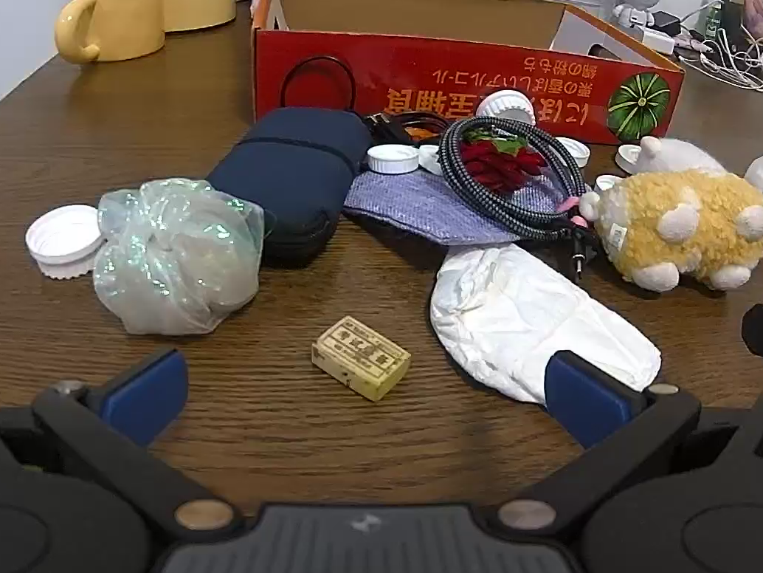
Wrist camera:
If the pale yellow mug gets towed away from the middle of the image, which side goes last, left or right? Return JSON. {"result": "right"}
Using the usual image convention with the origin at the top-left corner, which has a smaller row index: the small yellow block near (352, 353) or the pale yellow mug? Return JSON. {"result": "the pale yellow mug"}
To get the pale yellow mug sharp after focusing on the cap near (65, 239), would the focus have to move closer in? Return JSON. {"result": "no"}
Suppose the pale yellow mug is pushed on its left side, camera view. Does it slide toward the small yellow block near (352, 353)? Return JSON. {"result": "yes"}
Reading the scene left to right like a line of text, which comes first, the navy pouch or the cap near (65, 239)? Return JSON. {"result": "the cap"}
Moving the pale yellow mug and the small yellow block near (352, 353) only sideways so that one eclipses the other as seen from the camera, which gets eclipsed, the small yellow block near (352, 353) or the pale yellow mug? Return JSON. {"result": "the pale yellow mug"}
